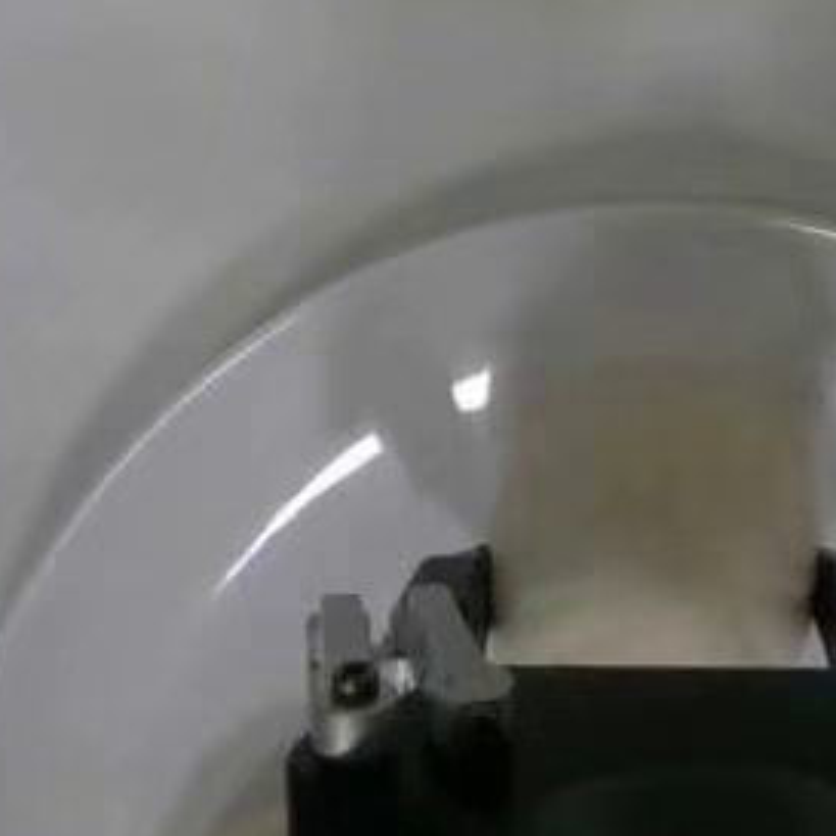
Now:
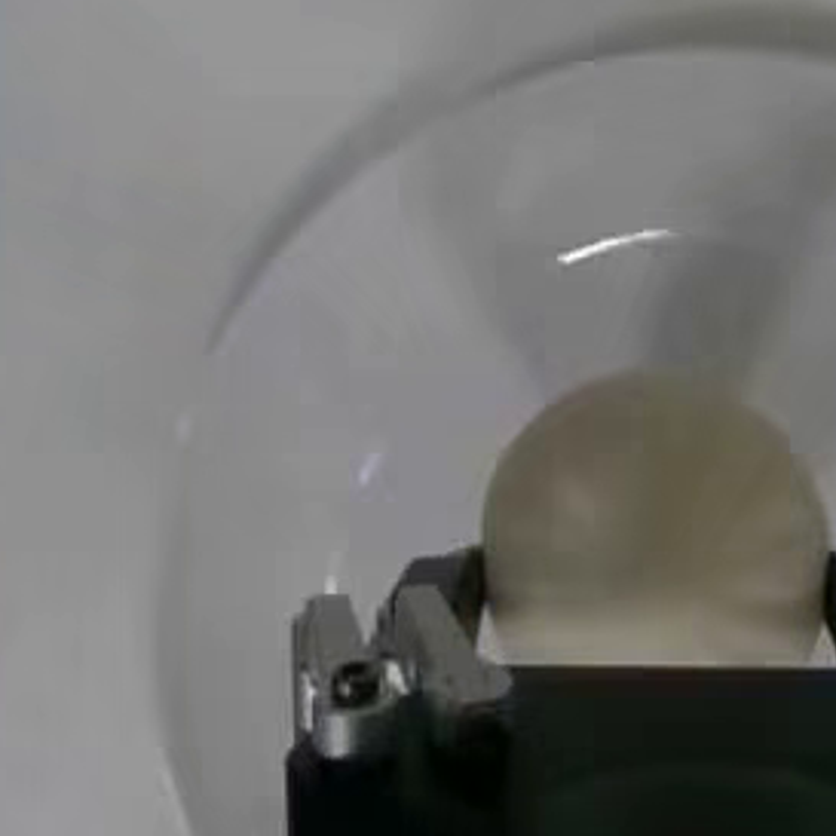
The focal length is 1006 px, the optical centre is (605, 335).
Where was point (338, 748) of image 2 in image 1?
on the gripper
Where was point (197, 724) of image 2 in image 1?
out of view
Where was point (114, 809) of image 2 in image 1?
out of view
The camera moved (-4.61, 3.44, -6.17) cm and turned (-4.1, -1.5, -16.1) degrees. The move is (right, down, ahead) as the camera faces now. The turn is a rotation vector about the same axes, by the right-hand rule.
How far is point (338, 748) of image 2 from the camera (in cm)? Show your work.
Match in image 1: it moves with the camera, so can't triangulate
Depth by eye ≈ 14.3 cm
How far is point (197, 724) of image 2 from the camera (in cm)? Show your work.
Match in image 1: out of view, so can't triangulate
Depth by eye ≈ 31.3 cm
